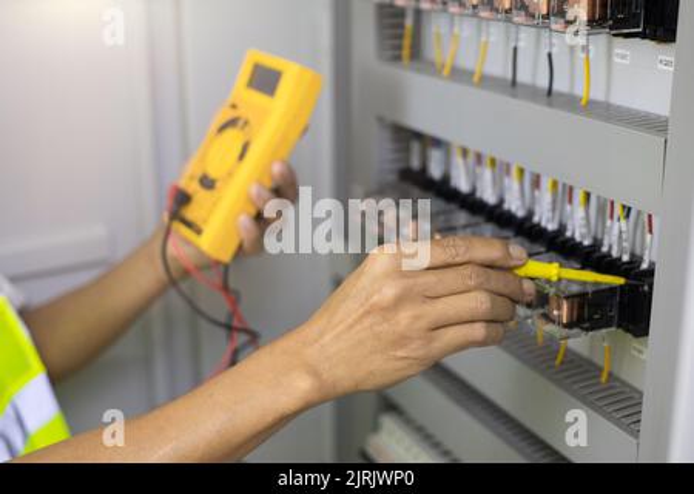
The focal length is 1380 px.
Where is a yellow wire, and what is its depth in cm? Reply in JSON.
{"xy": [586, 77], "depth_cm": 108.6}
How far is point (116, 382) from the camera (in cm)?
139.0
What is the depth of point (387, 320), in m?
1.02
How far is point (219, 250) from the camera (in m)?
1.22
